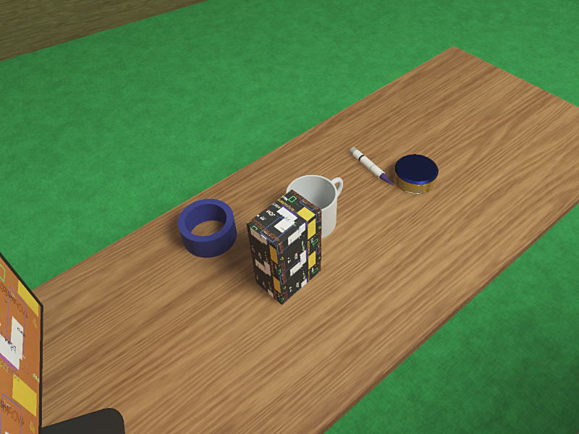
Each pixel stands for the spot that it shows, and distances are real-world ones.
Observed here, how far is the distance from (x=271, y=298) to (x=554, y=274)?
1.267 m

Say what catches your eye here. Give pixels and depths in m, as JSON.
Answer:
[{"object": "can", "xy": [415, 173], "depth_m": 0.981}, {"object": "box", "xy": [286, 245], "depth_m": 0.740}, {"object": "marker", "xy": [369, 164], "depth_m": 1.032}]

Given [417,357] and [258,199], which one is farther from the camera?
[417,357]

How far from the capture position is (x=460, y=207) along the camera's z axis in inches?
38.11

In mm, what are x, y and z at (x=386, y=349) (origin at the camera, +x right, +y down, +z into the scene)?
(151, 206, 787)

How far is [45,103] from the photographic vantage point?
96.63 inches

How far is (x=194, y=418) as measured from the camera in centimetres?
72.9

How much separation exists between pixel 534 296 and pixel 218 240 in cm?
123.1

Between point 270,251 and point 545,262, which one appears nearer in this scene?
point 270,251

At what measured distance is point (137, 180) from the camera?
2.083 m

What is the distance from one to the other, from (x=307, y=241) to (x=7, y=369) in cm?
43.2

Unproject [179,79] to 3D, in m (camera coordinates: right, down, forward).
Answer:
(-0.556, -0.695, 2.540)

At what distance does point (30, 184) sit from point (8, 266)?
1599 millimetres

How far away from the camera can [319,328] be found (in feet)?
2.672

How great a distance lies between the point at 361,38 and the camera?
106.99 inches

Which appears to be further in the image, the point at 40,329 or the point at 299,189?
the point at 299,189

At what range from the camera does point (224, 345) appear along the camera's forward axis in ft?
2.629

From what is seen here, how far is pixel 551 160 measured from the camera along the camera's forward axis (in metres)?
1.039
